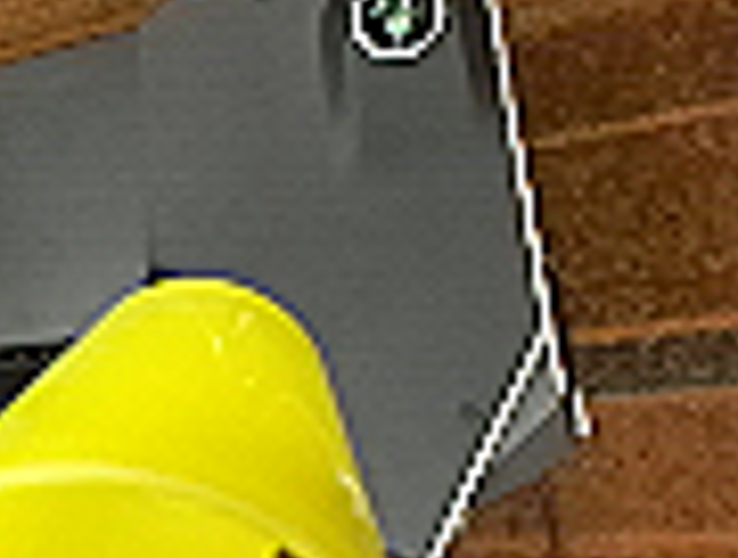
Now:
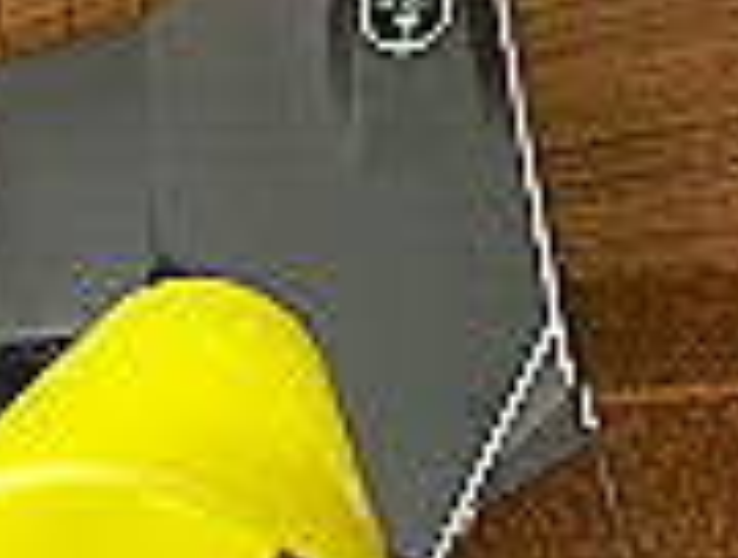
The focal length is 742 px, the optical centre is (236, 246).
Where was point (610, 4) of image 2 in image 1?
out of view
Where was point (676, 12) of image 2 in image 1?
out of view
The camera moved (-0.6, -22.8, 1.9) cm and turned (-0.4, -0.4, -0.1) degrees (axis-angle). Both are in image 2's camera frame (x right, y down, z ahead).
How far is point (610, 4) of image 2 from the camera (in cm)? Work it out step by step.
Same point in image 1: out of view, so can't triangulate
Depth: about 63.8 cm
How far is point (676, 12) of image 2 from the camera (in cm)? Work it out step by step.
Same point in image 1: out of view, so can't triangulate
Depth: about 62.0 cm
